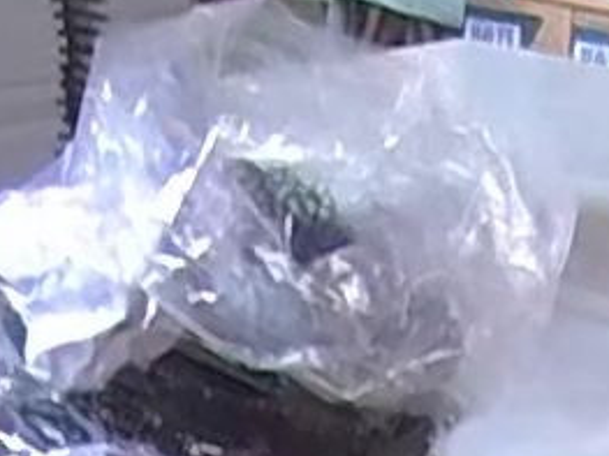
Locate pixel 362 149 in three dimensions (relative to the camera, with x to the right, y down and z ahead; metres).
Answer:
(0.023, -0.032, 0.583)

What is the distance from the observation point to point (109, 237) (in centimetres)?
51.6

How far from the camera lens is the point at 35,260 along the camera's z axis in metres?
0.539

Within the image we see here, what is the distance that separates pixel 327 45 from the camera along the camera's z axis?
590 mm

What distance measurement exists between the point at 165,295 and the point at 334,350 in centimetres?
6.0

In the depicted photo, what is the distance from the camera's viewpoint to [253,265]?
453mm

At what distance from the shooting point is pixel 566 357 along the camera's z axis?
2.810ft

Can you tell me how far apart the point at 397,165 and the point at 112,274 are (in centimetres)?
13.0

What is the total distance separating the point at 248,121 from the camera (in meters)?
0.592

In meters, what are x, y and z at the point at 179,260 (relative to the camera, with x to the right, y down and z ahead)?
(-0.041, 0.011, 0.455)

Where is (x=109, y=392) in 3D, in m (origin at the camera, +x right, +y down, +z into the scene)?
(-0.074, 0.062, 0.530)

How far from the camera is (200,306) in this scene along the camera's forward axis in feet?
1.513

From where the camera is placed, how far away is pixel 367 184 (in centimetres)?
58.5

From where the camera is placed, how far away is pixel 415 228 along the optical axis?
58.5 cm
